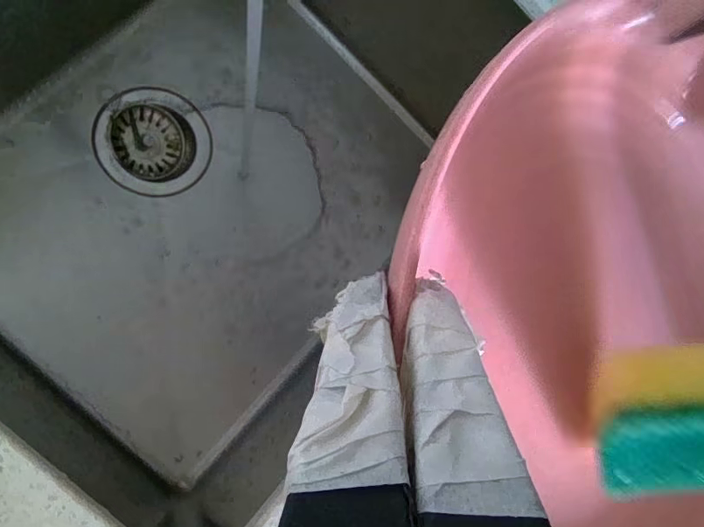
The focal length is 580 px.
The drain strainer at <152, 138> never gets reached by a sideways scan starting at the image centre if the scan goes which way, right or left? -> right
If the hand sits mid-frame, which side of it, right or left, has more room to spare because of the drain strainer at <152, 138>? -> right
